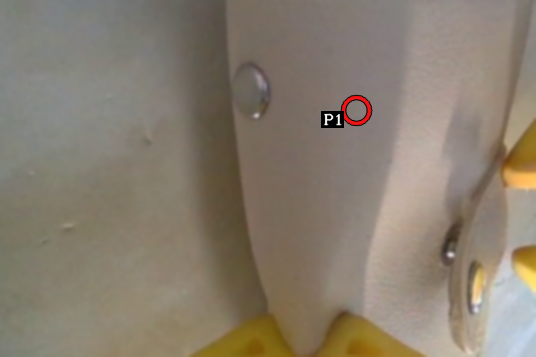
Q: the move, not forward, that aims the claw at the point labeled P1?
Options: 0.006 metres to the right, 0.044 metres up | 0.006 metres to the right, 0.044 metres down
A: 0.006 metres to the right, 0.044 metres up
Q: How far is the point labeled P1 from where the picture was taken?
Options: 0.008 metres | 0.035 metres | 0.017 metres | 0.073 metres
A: 0.073 metres
